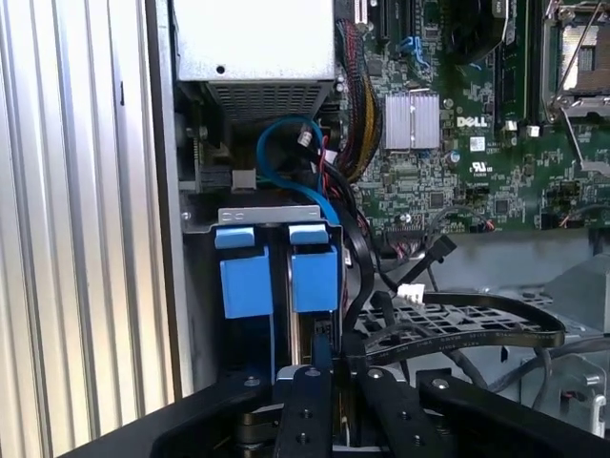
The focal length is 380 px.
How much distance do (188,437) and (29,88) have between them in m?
0.319

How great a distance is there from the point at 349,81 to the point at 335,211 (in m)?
0.077

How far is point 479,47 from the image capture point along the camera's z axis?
24.5 cm

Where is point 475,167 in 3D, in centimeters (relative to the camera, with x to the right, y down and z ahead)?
(14.1, -5.4, 31.1)

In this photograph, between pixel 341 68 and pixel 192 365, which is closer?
pixel 192 365

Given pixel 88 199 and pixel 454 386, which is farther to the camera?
pixel 88 199

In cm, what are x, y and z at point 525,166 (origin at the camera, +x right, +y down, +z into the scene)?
(18.5, -5.6, 31.5)

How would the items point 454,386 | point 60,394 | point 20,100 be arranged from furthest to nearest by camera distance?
point 60,394, point 20,100, point 454,386

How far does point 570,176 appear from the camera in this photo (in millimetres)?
322

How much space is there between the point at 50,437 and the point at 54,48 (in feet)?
1.048

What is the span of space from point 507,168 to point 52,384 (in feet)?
1.388

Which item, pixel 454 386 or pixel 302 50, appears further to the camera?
pixel 302 50

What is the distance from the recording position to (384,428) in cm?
8.5

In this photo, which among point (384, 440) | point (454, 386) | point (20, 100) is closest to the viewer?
point (384, 440)

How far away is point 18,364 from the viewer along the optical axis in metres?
0.308

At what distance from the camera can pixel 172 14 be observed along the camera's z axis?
142 mm

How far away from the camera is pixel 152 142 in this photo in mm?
305

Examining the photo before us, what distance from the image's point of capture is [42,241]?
11.88 inches

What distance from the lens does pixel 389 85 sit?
0.297 metres

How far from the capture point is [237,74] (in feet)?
0.482

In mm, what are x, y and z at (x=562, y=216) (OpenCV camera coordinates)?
(223, -15, 323)

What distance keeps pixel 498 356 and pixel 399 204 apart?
0.131m

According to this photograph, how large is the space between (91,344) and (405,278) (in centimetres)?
26.7
